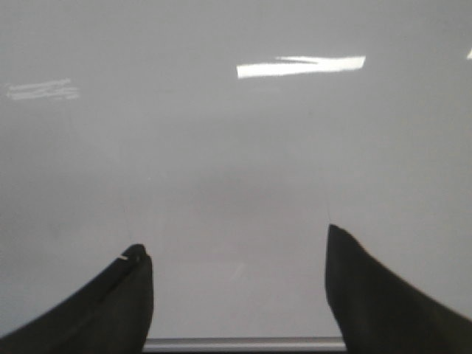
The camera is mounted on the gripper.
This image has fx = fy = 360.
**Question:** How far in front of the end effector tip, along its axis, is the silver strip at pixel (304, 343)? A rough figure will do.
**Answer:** 24 centimetres

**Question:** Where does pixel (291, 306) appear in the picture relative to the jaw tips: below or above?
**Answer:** below

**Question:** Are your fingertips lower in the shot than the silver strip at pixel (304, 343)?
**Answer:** no

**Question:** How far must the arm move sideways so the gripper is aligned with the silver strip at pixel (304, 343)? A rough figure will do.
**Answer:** right by 8 centimetres

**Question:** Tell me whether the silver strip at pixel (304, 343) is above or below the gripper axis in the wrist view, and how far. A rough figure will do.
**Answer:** down by 28 centimetres

